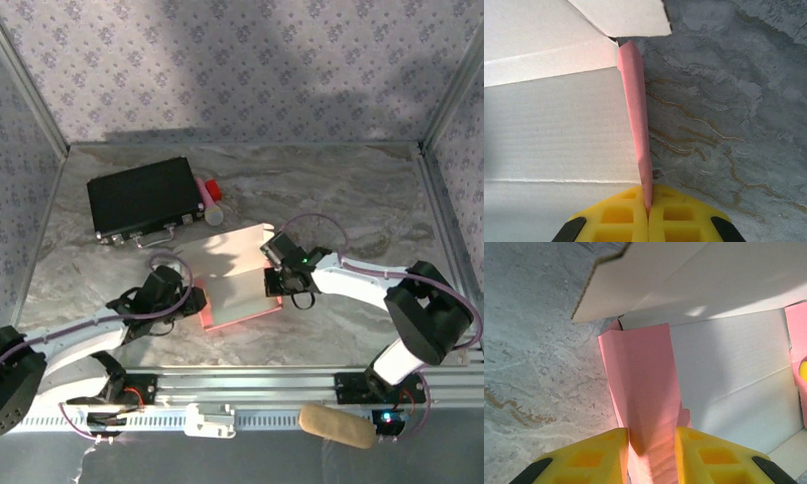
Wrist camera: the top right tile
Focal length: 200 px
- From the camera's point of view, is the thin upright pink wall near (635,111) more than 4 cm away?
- Yes.
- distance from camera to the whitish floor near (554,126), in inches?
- Around 4.3 in.
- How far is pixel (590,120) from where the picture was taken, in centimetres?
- 10.3 cm, roughly.
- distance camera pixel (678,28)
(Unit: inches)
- Approximately 4.0 in.
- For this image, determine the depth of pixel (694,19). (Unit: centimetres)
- The depth is 9.9 cm.
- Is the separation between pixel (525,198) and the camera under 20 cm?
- Yes.
